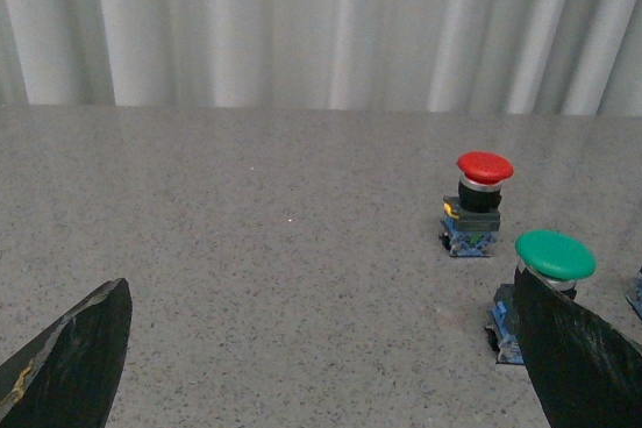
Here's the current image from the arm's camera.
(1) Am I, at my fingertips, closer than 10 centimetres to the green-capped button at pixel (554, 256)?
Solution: no
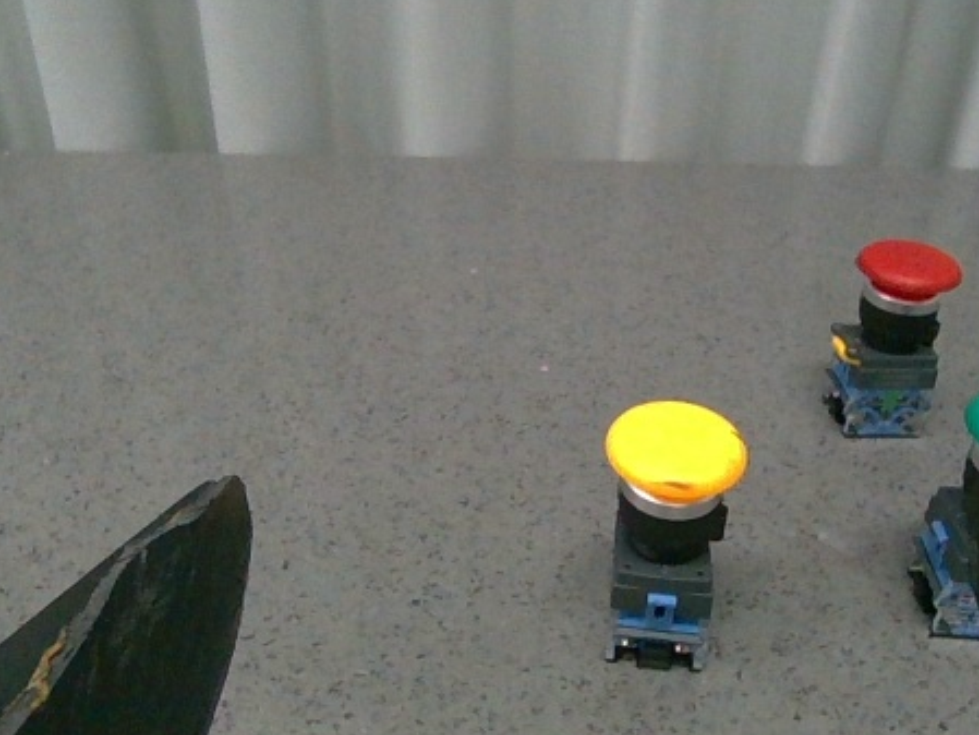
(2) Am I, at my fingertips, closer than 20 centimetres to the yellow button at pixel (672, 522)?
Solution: yes
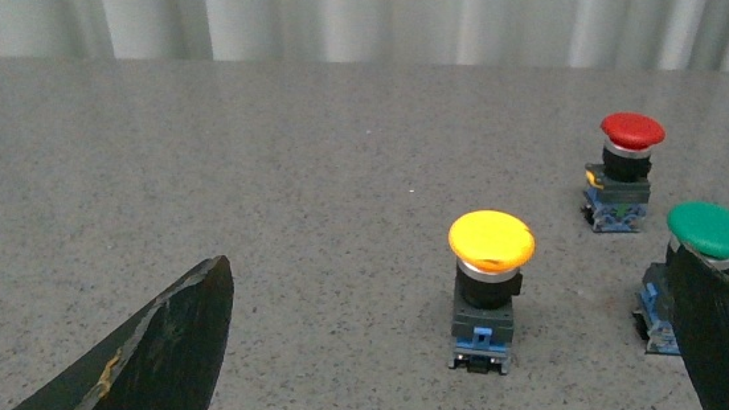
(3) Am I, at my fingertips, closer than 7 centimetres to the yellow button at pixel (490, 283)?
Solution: no
